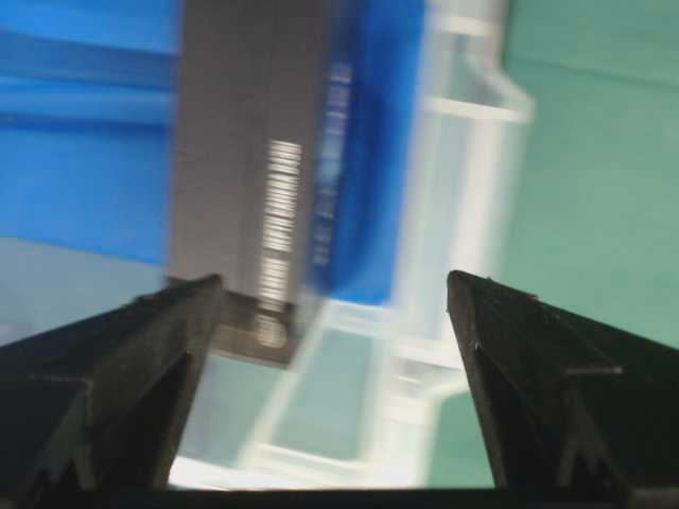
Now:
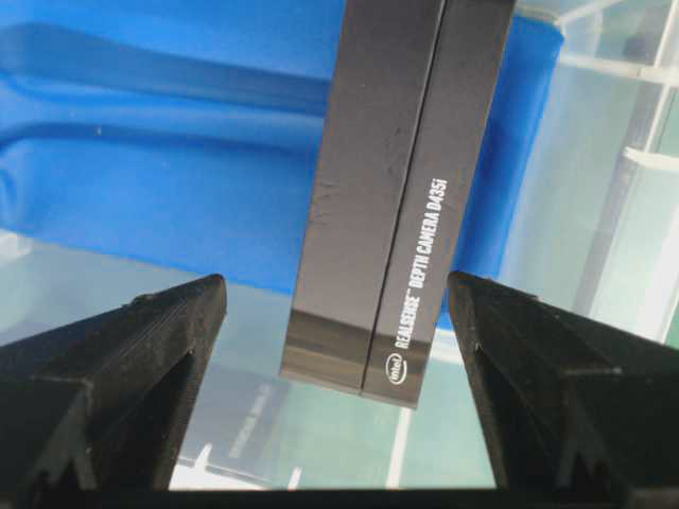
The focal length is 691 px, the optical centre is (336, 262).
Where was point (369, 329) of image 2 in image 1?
[235, 292]
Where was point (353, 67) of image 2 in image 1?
[198, 38]
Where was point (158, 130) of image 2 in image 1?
[59, 118]
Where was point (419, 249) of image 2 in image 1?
[276, 212]
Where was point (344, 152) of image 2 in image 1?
[197, 121]
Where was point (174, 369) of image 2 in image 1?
on the gripper
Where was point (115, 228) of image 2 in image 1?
[26, 215]
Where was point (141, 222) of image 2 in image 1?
[50, 208]
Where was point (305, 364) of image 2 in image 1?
hidden
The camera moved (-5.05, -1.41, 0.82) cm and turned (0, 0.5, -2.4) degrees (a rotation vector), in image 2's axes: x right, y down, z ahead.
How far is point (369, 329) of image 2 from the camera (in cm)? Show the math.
Match in image 1: (235, 292)
Lens distortion: small
Corrected for the turn = (235, 292) rotated by (0, -0.5, 2.4) degrees = (228, 288)
Shift in x = 228 - 369 = -141 px
Pixels from centre = 228 - 336 = -108 px
Depth = (focal length * move right - pixels from centre * move ahead) / shift = (691 * (-5.05) - (-108) * 0.82) / (-141) = (-3489.55 - (-88.56)) / (-141) = -3400.99 / (-141) = 24.1 cm
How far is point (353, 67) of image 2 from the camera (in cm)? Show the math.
Match in image 1: (198, 38)
Lens distortion: small
Corrected for the turn = (198, 38) rotated by (0, -0.5, 2.4) degrees = (201, 32)
Shift in x = 201 - 353 = -152 px
Pixels from centre = 201 - 336 = -135 px
Depth = (focal length * move right - pixels from centre * move ahead) / shift = (691 * (-5.05) - (-135) * 0.82) / (-152) = (-3489.55 - (-110.7)) / (-152) = -3378.85 / (-152) = 22.2 cm
